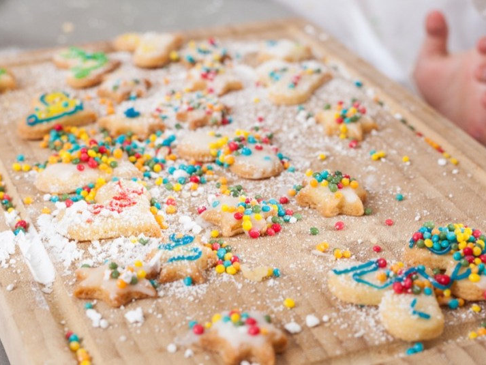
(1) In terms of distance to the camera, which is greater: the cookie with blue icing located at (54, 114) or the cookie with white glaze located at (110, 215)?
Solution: The cookie with blue icing
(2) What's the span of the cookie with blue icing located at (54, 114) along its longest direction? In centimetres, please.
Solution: 5.5cm
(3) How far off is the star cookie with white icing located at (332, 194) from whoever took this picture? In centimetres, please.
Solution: 70.0cm
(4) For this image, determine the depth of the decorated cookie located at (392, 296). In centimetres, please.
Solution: 61.9cm
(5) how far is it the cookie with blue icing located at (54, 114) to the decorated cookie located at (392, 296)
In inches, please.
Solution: 11.5in
